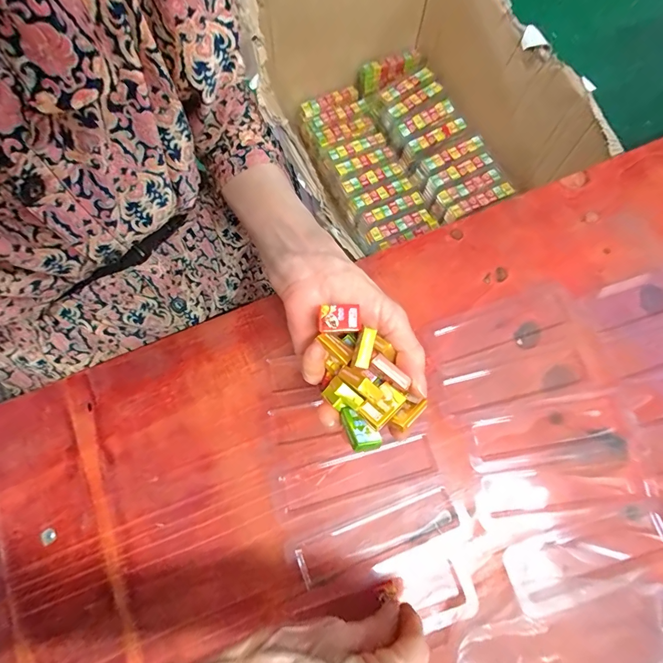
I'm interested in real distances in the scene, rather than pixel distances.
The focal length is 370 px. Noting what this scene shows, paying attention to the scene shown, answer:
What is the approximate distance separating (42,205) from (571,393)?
0.406 metres

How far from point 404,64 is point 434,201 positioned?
0.319 meters

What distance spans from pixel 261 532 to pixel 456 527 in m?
0.149

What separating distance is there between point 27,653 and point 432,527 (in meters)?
0.306

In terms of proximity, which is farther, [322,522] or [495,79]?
[495,79]

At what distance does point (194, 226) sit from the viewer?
37.3cm

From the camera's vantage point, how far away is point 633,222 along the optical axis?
0.360 meters

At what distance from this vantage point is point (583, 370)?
32.0cm

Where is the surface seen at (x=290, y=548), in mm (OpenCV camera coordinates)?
(-31, 165, 281)

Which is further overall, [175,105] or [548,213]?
[548,213]

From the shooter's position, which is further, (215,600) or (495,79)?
(495,79)

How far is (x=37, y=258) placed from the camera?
236 millimetres

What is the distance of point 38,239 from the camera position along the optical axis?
23.5cm

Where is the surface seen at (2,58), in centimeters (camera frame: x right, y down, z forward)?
(-13.8, -11.5, 15.5)

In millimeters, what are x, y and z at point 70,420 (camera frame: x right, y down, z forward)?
(-220, 75, 313)

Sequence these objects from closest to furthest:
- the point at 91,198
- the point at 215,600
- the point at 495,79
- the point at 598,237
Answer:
the point at 91,198
the point at 215,600
the point at 598,237
the point at 495,79

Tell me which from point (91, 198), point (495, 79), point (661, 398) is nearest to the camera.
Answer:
point (91, 198)

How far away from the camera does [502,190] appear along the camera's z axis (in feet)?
2.159

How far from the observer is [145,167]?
0.257m

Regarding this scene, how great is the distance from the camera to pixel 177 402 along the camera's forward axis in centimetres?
31.8

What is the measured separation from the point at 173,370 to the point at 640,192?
0.485 m

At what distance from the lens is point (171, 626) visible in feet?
0.886

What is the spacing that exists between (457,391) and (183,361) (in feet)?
0.788
